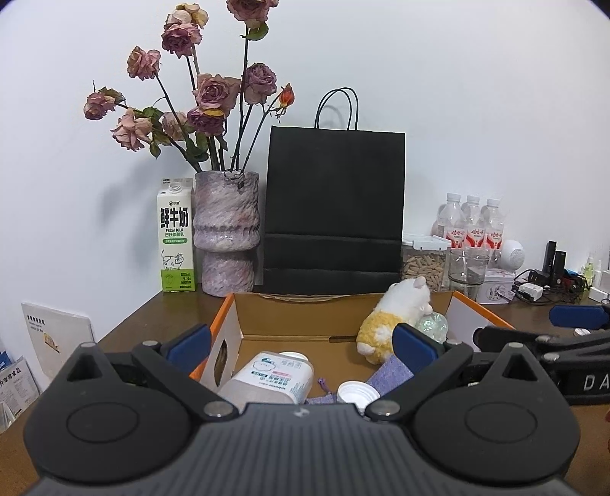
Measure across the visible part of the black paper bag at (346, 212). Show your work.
Actual size ≈ 24.9 cm
Edge pixels: (265, 209), (402, 215)
Size in the image = sqrt((402 - 265)^2 + (215 - 209)^2) = 137 px
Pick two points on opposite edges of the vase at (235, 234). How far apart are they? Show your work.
Actual size ≈ 12.5 cm
Edge pixels: (194, 234), (259, 234)
Size in the image = 259 - 194 = 65 px
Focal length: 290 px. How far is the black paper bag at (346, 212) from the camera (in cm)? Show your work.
Distance from the camera = focal length * actual size / size in the image = 290 * 24.9 / 137 = 52.7 cm
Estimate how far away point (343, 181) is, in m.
0.494
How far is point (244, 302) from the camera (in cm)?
36.8
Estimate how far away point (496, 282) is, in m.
0.509
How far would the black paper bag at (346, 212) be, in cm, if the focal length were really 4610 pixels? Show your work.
Distance from the camera = focal length * actual size / size in the image = 4610 * 24.9 / 137 = 837.9 cm
